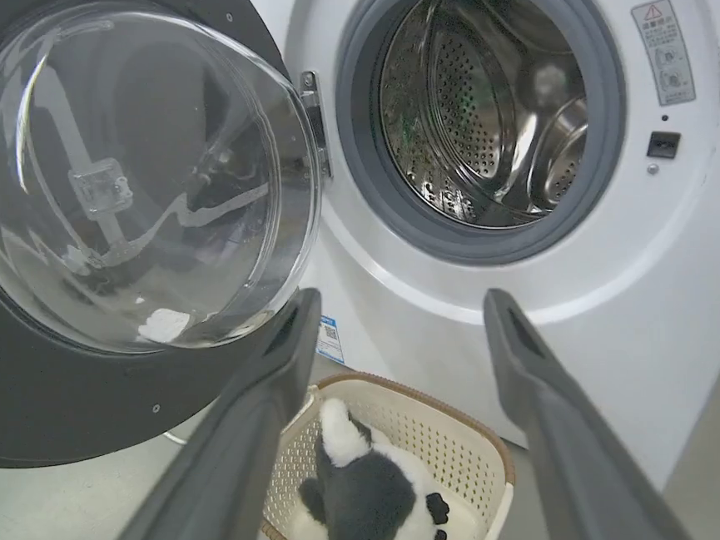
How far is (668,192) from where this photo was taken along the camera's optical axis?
1.114 feet

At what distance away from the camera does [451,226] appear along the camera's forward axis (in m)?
0.551

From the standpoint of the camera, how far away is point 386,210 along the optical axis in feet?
1.862

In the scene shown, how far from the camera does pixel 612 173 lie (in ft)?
1.205

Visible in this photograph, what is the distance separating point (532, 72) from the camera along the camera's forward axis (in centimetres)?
70.1

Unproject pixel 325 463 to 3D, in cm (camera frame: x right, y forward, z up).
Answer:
(-4.7, 54.8, -26.0)

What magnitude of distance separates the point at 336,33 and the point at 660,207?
39.8 cm

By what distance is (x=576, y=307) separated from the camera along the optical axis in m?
0.434

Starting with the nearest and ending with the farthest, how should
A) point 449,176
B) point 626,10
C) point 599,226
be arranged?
point 626,10
point 599,226
point 449,176

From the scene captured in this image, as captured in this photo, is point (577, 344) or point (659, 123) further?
point (577, 344)

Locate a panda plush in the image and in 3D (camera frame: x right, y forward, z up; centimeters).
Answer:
(360, 507), at (0.0, 47.1, -27.7)

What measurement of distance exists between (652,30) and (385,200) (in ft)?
1.123

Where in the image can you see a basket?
[499, 464]

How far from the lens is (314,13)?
0.492 meters

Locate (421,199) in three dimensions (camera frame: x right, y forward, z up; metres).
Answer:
(0.090, 0.594, 0.104)

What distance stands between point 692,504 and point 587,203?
1.541 feet

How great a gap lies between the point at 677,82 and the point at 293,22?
1.366 feet

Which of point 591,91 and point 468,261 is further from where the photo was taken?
point 468,261

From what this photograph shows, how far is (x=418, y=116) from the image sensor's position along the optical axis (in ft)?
2.282
